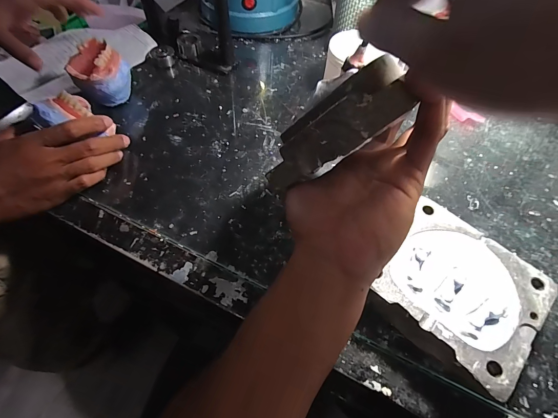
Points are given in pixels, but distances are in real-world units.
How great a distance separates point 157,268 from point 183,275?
27 mm

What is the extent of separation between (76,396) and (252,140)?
100.0 cm

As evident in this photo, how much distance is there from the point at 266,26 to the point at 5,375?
1179mm

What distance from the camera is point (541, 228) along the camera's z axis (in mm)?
333

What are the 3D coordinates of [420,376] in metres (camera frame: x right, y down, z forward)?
(0.115, 0.137, 0.251)

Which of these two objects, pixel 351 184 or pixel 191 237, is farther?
pixel 191 237

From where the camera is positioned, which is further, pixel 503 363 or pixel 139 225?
pixel 139 225

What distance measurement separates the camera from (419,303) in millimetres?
238

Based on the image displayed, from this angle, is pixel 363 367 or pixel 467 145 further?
pixel 467 145

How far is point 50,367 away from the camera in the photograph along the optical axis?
1.992 ft

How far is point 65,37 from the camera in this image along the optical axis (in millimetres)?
445

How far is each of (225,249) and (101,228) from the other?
130 millimetres

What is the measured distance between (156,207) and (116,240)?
0.05 m

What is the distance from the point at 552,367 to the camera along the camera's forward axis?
0.846 feet

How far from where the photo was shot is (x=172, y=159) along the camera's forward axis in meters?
0.36

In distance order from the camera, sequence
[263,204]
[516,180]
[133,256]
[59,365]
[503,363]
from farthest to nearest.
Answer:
[59,365] > [516,180] > [263,204] > [133,256] > [503,363]

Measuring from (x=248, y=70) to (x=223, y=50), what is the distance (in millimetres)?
46

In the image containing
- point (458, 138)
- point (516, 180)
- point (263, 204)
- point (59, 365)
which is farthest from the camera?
point (59, 365)

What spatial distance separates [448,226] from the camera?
279 millimetres

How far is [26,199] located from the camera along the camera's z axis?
290 mm

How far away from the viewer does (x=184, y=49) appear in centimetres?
45.9

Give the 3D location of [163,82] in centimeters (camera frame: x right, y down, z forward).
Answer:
(-17.0, -18.6, 43.8)

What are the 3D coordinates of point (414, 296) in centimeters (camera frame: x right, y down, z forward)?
(10.6, 6.8, 24.0)
